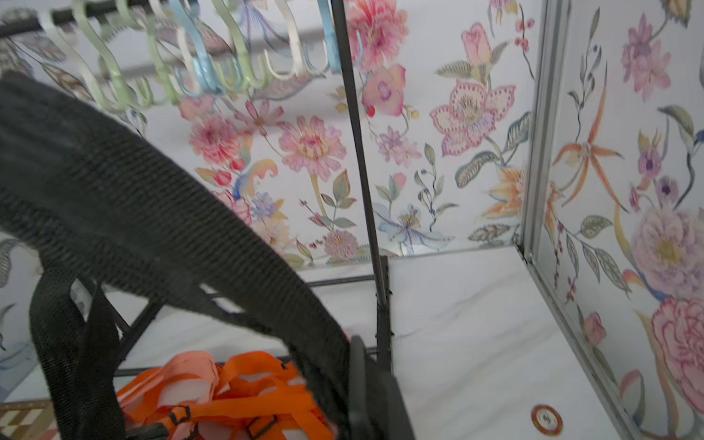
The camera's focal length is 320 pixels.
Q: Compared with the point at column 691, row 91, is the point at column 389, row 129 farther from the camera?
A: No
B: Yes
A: B
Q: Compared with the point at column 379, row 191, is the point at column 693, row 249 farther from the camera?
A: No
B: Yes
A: A
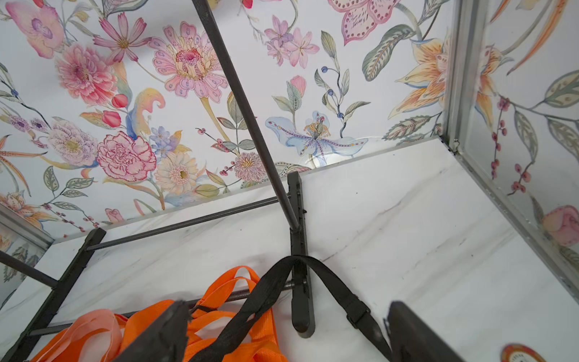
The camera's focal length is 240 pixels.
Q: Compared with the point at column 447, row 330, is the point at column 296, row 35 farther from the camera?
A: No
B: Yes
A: B
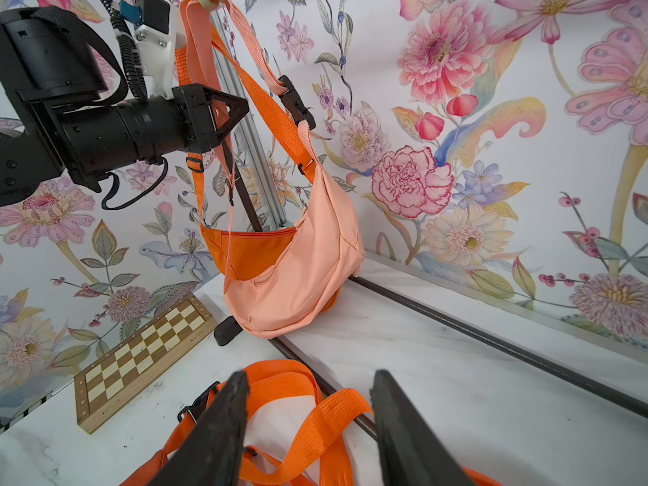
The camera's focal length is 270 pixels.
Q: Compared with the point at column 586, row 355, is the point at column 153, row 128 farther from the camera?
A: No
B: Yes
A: A
